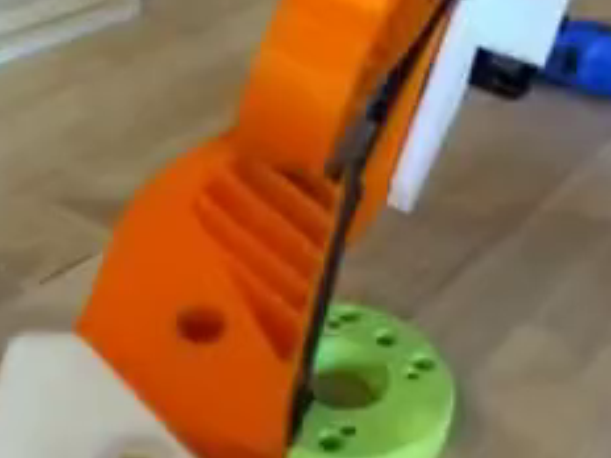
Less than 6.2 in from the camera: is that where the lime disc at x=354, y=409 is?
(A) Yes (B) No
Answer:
B
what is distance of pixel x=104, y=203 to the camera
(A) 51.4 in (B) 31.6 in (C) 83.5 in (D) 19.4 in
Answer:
D
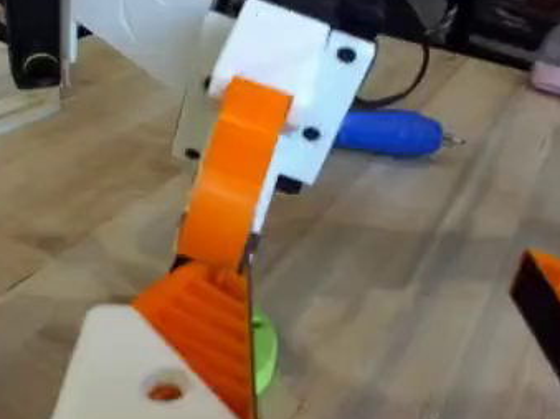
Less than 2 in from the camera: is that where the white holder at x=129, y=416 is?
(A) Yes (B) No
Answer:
B
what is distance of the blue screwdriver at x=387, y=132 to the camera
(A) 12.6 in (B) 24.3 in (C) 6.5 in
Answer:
B
